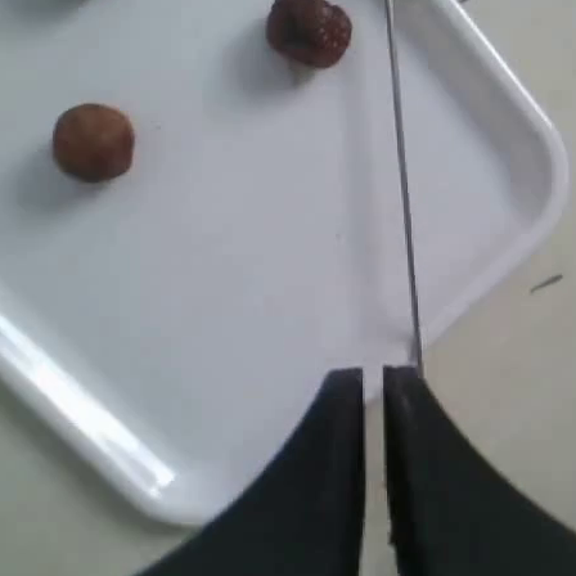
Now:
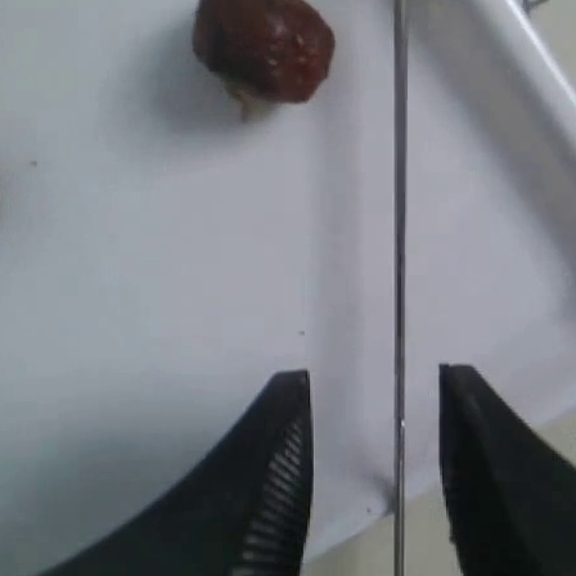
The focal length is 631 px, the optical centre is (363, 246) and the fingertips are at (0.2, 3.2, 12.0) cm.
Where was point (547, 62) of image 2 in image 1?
[478, 33]
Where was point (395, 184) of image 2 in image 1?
[392, 120]
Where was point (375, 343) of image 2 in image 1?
[391, 238]
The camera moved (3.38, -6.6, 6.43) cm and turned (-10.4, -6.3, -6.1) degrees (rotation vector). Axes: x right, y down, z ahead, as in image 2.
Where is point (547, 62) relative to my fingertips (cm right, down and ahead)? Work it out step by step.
Match in image 1: (478, 33)
Lens distortion: small
With the camera's turn undone = (478, 33) rotated by (10.4, 6.3, 6.1) degrees = (596, -94)
Disparity in y = -94 - 62 = -156 px
Pixels from centre = -94 - 246 = -340 px
Depth = (focal length × move down - pixels from centre × move ahead) / disparity = (631 × (-6.6) - (-340) × 6.43) / (-156) = (-4164.6 - (-2186.2)) / (-156) = -1978.4 / (-156) = 12.7 cm
Right of the camera = (x - centre x) × depth / focal length = (547 - 363) × 12.7 / 631 = 3.7 cm
Down from the camera = (y - centre y) × depth / focal length = (62 - 246) × 12.7 / 631 = -3.7 cm
From the fingertips = (right, down, depth) - fingertips = (3.7, -3.7, 12.7) - (0.2, 3.2, 12.0) = (3.5, -6.9, 0.7) cm
Between the fingers? no
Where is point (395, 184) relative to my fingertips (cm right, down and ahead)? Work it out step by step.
Match in image 1: (392, 120)
Lens distortion: small
With the camera's turn undone = (392, 120) rotated by (10.4, 6.3, 6.1) degrees = (486, 1)
Disparity in y = 1 - 184 = -183 px
Pixels from centre = 1 - 246 = -245 px
Depth = (focal length × move down - pixels from centre × move ahead) / disparity = (631 × (-6.6) - (-245) × 6.43) / (-183) = (-4164.6 - (-1575.35)) / (-183) = -2589.25 / (-183) = 14.1 cm
Right of the camera = (x - centre x) × depth / focal length = (395 - 363) × 14.1 / 631 = 0.7 cm
Down from the camera = (y - centre y) × depth / focal length = (184 - 246) × 14.1 / 631 = -1.4 cm
From the fingertips = (right, down, depth) - fingertips = (0.7, -1.4, 14.1) - (0.2, 3.2, 12.0) = (0.5, -4.6, 2.1) cm
Between the fingers? no
